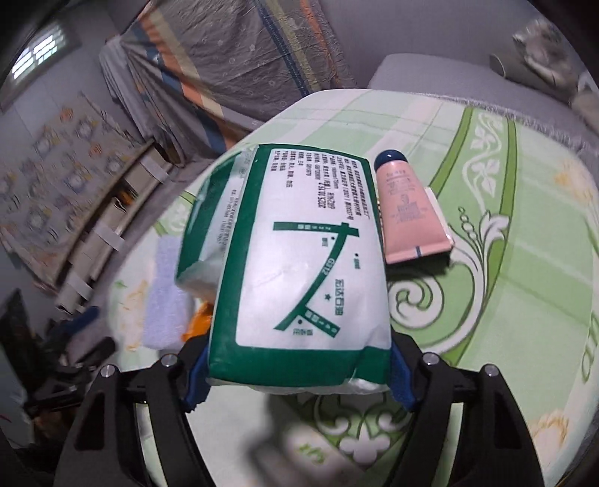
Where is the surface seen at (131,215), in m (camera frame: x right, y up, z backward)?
(-1.680, 0.388, -1.824)

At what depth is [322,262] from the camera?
0.308 feet

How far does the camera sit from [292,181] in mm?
121

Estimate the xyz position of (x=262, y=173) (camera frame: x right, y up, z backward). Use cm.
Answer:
(-2.1, 4.7, -12.5)

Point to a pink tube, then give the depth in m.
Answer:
(409, 209), 0.163 m

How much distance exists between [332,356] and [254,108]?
5.357ft

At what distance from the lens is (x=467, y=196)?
192mm

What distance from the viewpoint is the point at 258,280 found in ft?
0.294

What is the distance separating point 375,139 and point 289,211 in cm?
26.1

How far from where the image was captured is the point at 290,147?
0.470 ft

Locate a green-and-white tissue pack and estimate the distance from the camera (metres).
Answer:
(299, 262), 0.094 metres

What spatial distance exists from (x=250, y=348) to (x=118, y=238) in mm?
2366

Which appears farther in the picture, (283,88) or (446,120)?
(283,88)

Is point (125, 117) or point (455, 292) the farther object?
point (125, 117)

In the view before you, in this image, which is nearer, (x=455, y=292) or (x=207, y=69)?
(x=455, y=292)

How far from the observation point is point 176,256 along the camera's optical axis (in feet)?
0.819

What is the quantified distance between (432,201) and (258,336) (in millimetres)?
185

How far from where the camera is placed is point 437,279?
0.164 metres

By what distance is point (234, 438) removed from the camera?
0.139 metres
